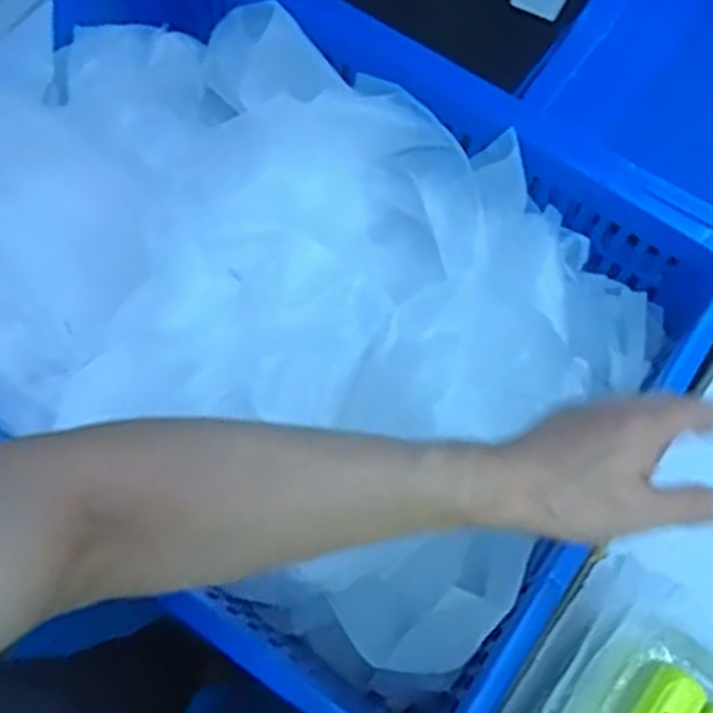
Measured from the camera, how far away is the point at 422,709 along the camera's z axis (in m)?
0.837

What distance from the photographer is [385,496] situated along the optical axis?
442 mm

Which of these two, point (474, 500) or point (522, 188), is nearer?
point (474, 500)

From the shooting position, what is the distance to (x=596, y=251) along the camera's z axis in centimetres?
79.6

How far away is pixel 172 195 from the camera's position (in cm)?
78.6

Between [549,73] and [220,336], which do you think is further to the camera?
[549,73]

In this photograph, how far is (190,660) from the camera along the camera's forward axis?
129.9 centimetres

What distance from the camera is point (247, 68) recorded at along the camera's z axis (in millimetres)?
753

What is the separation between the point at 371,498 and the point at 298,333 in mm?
360

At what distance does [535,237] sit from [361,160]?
17.4 centimetres

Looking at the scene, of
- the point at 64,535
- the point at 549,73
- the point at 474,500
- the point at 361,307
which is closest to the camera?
the point at 64,535

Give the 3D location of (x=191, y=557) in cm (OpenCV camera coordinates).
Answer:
(-7.5, 9.0, 41.2)

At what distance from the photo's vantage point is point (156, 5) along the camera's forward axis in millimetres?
860

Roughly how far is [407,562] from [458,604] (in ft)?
0.257

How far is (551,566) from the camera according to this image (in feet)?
2.100

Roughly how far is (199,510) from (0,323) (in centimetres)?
38.6

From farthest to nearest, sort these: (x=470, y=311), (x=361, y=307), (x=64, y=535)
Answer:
(x=361, y=307) > (x=470, y=311) > (x=64, y=535)

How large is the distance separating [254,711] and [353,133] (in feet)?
3.031

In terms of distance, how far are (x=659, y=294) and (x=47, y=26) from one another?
1.972 ft

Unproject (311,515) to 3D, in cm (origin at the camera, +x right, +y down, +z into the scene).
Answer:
(-2.2, 7.5, 43.2)

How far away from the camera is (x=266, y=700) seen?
1345 mm

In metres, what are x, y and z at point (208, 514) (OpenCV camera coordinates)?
(-0.066, 0.069, 0.402)
